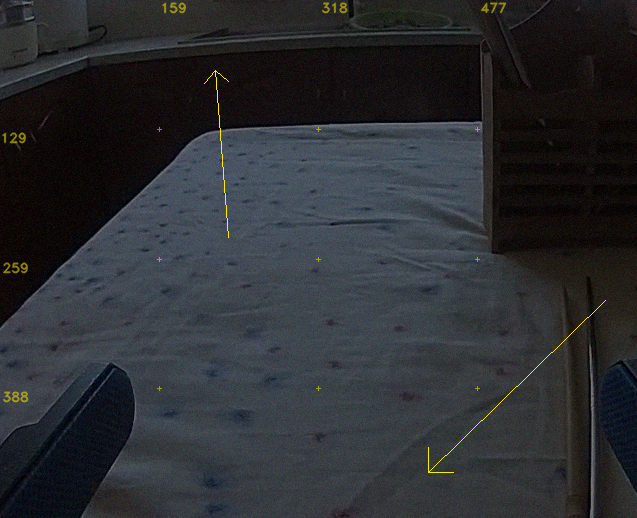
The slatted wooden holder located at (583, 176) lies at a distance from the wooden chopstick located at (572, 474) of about 22 centimeters.
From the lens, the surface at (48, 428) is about 8 centimeters away.
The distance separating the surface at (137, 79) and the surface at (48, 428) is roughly 156 centimeters.
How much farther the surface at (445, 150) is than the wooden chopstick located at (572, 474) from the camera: 39 centimeters.
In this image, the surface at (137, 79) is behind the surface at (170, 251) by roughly 106 centimeters.
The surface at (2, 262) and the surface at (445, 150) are 103 centimeters apart.
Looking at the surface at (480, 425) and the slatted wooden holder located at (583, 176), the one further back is the slatted wooden holder located at (583, 176).
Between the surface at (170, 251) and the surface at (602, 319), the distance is 30 centimeters.
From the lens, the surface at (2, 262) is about 116 centimeters away.
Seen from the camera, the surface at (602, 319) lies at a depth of 30 centimeters.
